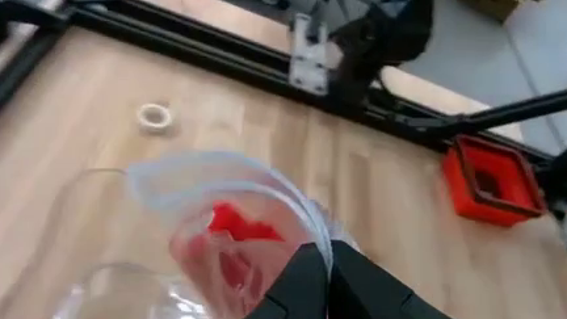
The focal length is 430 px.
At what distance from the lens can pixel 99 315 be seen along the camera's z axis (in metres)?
0.323

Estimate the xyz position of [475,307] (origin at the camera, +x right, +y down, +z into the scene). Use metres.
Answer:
(0.212, 0.163, 0.454)

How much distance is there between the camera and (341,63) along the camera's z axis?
56.6 centimetres

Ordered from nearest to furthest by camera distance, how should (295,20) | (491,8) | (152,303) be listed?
(152,303) < (295,20) < (491,8)

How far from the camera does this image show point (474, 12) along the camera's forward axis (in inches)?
121.68

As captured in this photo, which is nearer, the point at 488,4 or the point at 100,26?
the point at 100,26

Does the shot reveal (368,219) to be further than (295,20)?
No

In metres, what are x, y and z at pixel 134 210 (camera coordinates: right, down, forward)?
(-0.138, 0.048, 0.392)

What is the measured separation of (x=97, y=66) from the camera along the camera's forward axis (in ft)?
1.626

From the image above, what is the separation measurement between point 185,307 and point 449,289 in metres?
0.289

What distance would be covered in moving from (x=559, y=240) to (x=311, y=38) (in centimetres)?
46.4

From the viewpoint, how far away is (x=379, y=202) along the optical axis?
0.512 metres

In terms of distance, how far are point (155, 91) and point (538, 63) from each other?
10.136 feet

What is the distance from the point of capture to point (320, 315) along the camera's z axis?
0.215 feet

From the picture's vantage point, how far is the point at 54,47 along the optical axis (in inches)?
19.30

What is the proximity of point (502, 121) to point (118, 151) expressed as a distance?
1.609 ft

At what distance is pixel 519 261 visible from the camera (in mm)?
529
